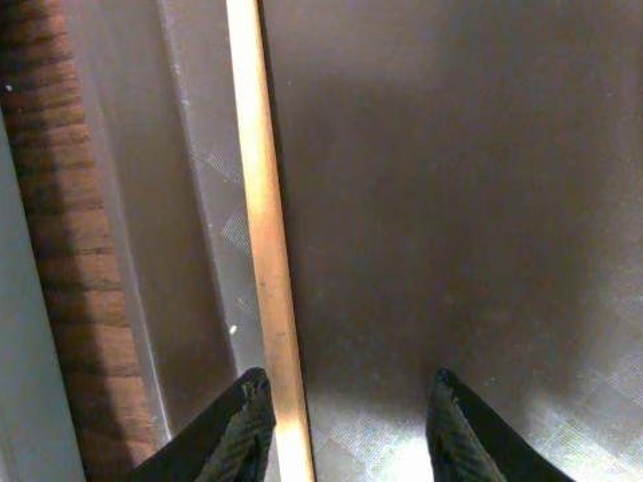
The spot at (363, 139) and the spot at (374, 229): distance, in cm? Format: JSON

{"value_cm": 1.9}

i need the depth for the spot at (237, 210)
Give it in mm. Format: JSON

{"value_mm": 103}

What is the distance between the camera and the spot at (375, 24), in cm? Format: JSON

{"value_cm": 9.0}

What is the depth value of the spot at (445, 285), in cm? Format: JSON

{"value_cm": 9.1}

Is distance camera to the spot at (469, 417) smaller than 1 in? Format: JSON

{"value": false}

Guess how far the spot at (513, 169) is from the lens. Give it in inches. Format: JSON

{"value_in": 3.3}

